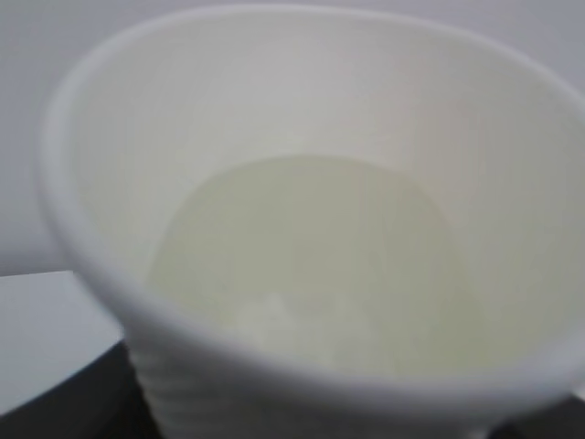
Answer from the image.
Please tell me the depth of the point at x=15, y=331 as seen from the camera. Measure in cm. 28.4
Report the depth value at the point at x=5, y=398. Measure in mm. 245
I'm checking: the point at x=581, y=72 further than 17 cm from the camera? yes
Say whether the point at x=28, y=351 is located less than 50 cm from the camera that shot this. yes
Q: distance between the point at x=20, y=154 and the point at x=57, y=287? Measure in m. 0.095
